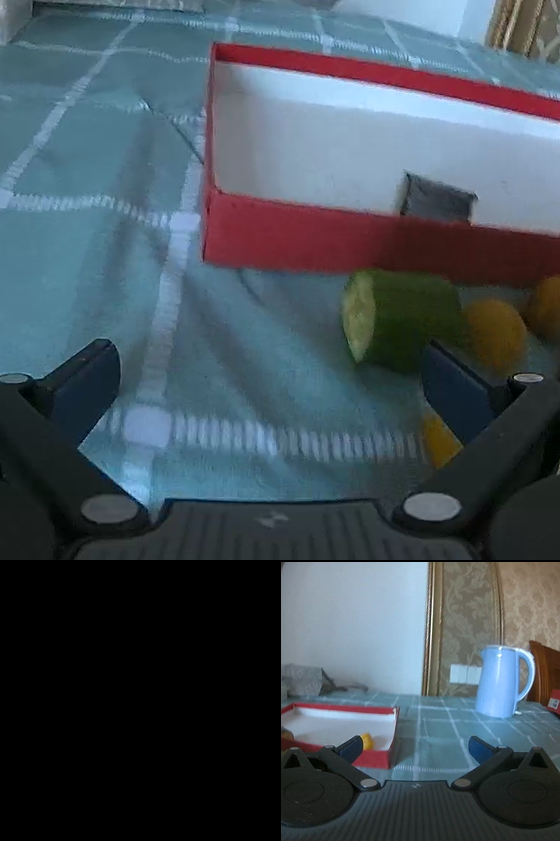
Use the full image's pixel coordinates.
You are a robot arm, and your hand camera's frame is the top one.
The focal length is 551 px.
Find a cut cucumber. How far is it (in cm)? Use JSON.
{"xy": [403, 326], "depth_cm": 16.8}
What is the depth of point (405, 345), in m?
0.170
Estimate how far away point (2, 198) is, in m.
0.228
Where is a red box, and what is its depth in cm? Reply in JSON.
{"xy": [425, 236], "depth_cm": 21.1}
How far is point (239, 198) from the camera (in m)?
0.197
